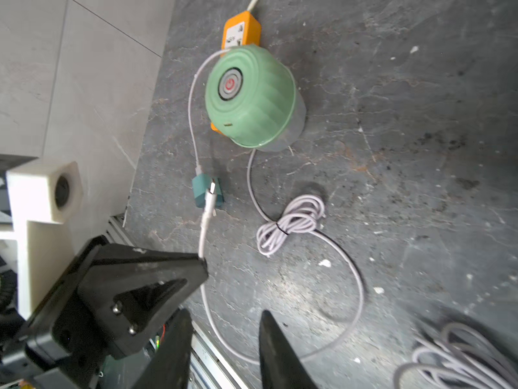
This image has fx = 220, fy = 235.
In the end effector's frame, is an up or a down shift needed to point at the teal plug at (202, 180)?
down
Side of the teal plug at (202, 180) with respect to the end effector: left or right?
left
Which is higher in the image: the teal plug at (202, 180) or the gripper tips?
the teal plug at (202, 180)
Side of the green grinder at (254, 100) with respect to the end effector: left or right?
right
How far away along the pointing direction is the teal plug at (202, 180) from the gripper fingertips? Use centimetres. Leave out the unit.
24.6
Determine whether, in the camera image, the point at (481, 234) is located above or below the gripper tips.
above
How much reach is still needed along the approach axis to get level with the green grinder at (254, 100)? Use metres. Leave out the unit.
0.143
